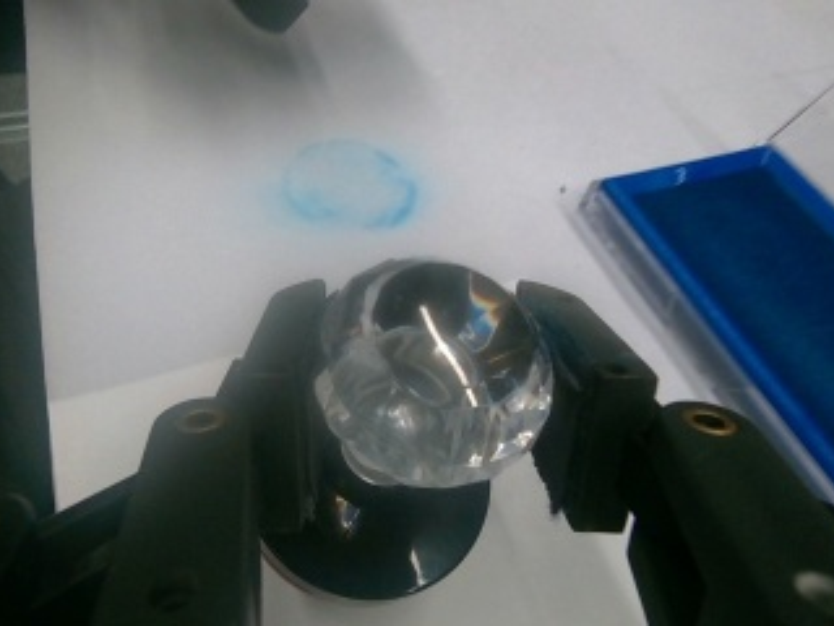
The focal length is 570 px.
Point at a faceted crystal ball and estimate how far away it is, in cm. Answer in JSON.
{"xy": [433, 379], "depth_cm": 8.1}
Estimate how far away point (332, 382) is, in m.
0.084
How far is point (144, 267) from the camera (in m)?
0.178
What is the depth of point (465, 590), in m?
0.137
